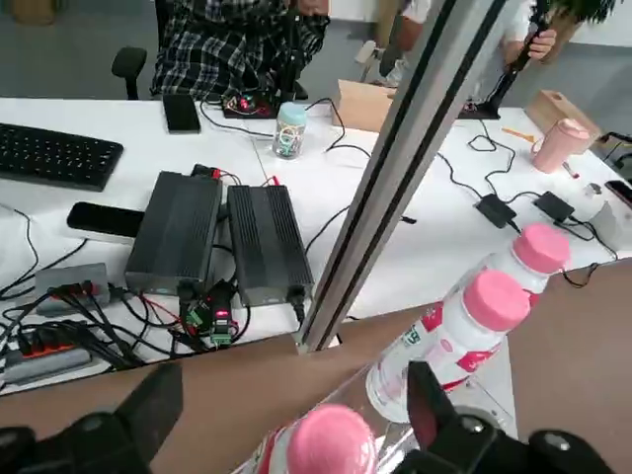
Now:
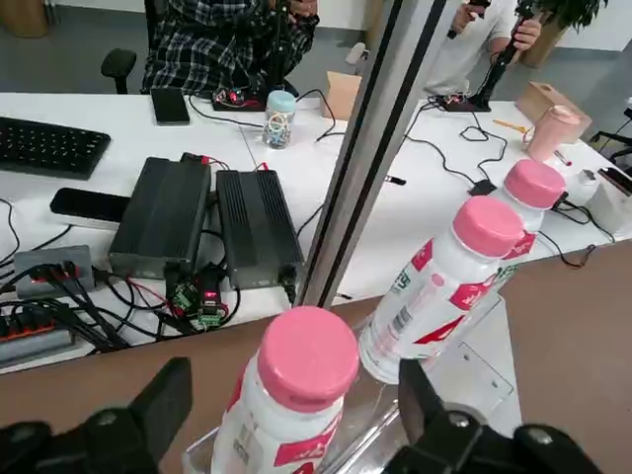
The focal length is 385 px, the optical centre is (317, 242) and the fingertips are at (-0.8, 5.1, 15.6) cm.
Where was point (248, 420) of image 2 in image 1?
out of view
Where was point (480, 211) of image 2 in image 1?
[489, 288]
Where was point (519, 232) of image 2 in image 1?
[526, 309]
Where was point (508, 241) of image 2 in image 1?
[514, 319]
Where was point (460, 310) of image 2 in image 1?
[466, 372]
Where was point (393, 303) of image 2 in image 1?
[403, 355]
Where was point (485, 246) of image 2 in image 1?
[492, 322]
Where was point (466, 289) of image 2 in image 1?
[473, 356]
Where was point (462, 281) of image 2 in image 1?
[470, 349]
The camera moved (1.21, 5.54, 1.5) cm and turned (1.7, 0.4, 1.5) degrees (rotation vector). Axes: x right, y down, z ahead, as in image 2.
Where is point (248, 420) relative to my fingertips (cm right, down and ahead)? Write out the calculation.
In image 1: out of view, so can't triangulate
Depth: about 16.7 cm
Right of the camera = (x - centre x) * depth / focal length = (248 - 317) * 16.7 / 385 = -3.0 cm
Down from the camera = (y - centre y) * depth / focal length = (420 - 242) * 16.7 / 385 = 7.7 cm
From the fingertips = (right, down, depth) - fingertips = (-3.0, 7.7, 16.7) - (-0.8, 5.1, 15.6) = (-2.2, 2.6, 1.1) cm
Between the fingers? no
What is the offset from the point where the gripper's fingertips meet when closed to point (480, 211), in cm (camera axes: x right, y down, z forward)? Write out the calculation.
In image 1: (489, 288)
Lens distortion: small
Corrected for the turn = (489, 288) rotated by (-1.7, -0.4, -1.5) degrees = (488, 295)
Parallax in y = 295 - 211 = 84 px
Pixels from centre = 295 - 242 = 53 px
Depth = (focal length * move down - pixels from centre * move ahead) / parallax = (385 * 5.54 - 53 * 1.5) / 84 = (2132.9 - 79.5) / 84 = 2053.4 / 84 = 24.4 cm
Right of the camera = (x - centre x) * depth / focal length = (480 - 317) * 24.4 / 385 = 10.3 cm
Down from the camera = (y - centre y) * depth / focal length = (211 - 242) * 24.4 / 385 = -2.0 cm
From the fingertips = (right, down, depth) - fingertips = (10.3, -2.0, 24.4) - (-0.8, 5.1, 15.6) = (11.1, -7.1, 8.8) cm
Between the fingers? no
